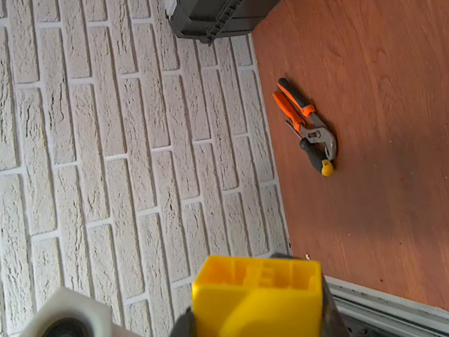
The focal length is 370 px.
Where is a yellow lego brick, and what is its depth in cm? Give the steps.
Position in the image: (256, 300)
Edge pixels: (194, 315), (320, 322)
Size in the image = √((320 - 194)² + (322 - 315)²) = 126 px
Actual size ≈ 3.0 cm
Depth = focal length · actual size / size in the image = 370 · 3.0 / 126 = 8.8 cm
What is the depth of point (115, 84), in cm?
76.6
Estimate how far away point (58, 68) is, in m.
0.733
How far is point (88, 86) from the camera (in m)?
0.747
